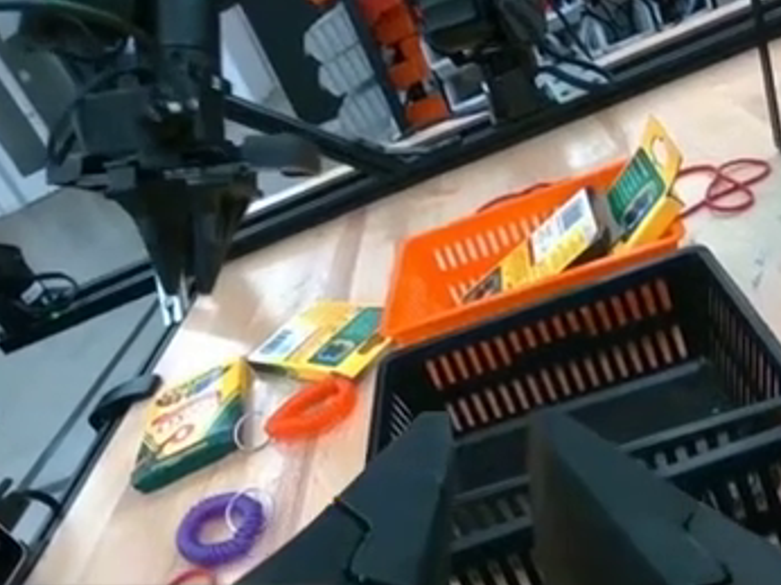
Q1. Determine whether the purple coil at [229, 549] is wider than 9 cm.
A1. no

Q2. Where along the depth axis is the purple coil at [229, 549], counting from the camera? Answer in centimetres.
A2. 36.1 cm

